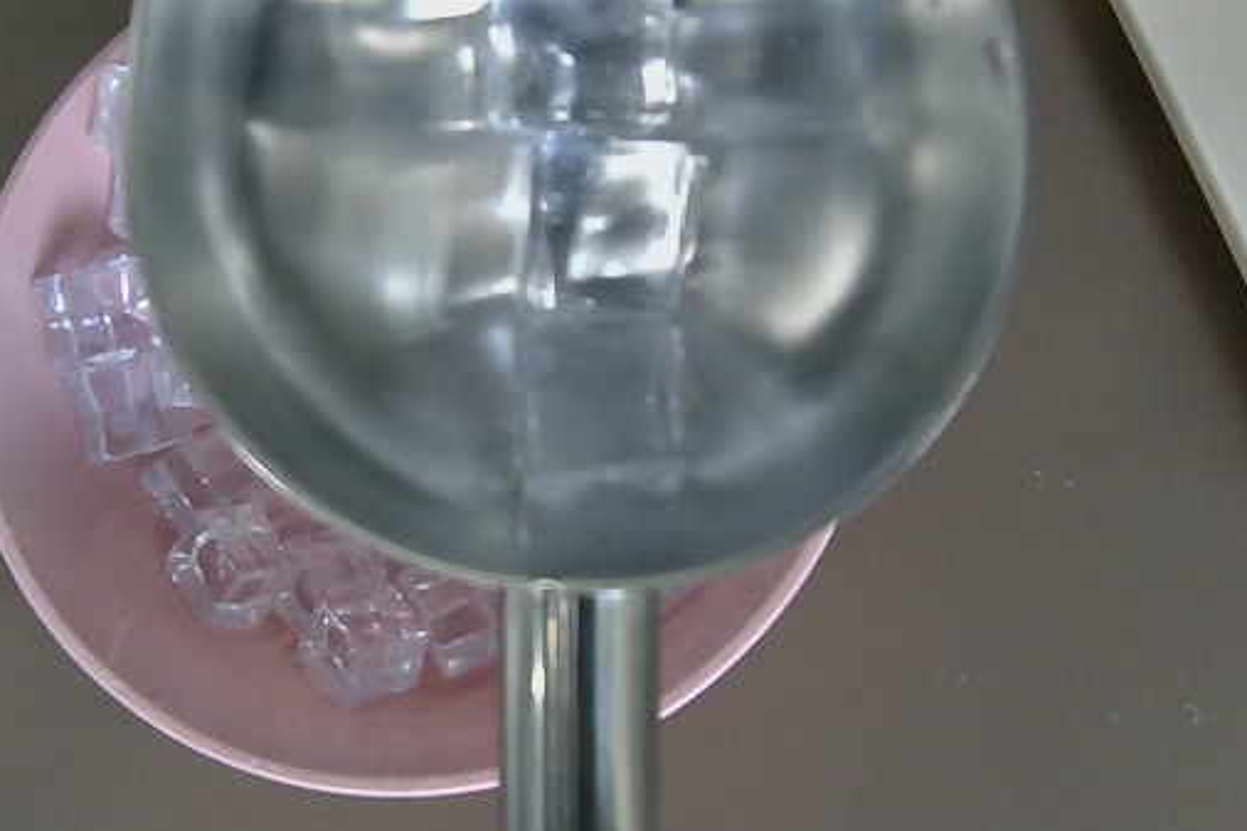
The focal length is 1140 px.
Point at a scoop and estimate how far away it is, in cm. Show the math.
Position in the image: (580, 159)
Endpoints: (220, 411), (950, 411)
Apparent size = 950 - 220 = 730 px
Actual size: about 7.8 cm
Depth = focal length * actual size / apparent size = 1140 * 7.8 / 730 = 12.2 cm
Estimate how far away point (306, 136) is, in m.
0.131
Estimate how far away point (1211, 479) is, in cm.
31.1
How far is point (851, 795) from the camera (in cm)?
30.0
